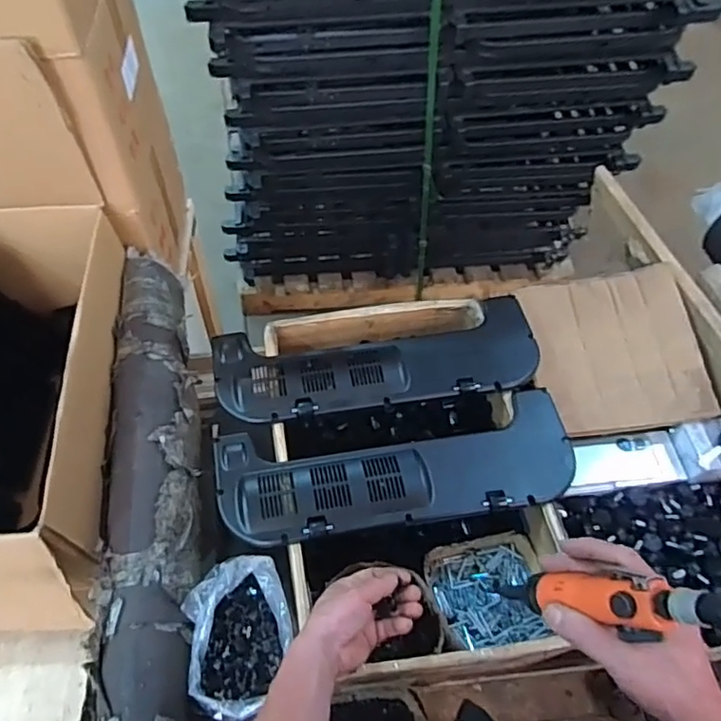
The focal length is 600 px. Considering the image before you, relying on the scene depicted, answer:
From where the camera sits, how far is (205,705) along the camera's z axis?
65.4 cm

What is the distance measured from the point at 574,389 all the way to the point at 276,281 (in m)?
1.247

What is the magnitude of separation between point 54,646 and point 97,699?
22.0 centimetres

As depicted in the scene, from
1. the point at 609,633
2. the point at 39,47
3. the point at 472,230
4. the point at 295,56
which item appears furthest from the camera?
the point at 472,230

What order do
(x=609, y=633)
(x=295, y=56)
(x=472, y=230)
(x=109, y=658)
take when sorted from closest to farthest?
(x=609, y=633)
(x=109, y=658)
(x=295, y=56)
(x=472, y=230)

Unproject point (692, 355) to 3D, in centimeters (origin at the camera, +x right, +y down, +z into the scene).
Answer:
(50.8, -0.3, 97.9)

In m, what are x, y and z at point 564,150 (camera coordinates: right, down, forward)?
(0.592, -0.611, 1.879)

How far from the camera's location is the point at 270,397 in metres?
0.849

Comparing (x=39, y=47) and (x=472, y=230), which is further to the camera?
(x=472, y=230)

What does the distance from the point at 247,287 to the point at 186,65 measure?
2.690ft

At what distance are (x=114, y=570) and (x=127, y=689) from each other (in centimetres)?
14.0

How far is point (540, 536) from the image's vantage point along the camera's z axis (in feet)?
2.688

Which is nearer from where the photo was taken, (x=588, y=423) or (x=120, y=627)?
(x=120, y=627)

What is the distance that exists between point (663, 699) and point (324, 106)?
4.456 feet

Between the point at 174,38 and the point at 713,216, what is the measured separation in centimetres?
174.1

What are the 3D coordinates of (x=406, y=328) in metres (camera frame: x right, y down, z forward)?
(0.071, -0.050, 0.997)

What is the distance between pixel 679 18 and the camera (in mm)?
1385

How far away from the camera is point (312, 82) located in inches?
55.24

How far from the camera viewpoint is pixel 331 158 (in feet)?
5.305

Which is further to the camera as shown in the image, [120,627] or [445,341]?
[445,341]

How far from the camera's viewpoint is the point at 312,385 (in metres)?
0.858

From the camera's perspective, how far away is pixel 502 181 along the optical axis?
81.40 inches

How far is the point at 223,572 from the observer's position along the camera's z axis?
71.6cm
